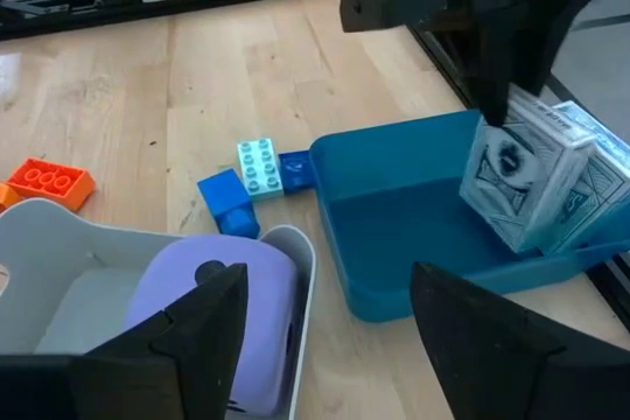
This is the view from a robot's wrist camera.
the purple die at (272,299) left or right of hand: left
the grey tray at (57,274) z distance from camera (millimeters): 268
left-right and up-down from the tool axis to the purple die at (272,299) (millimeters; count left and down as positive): (20, 47)
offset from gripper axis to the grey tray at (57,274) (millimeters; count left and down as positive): (178, 81)
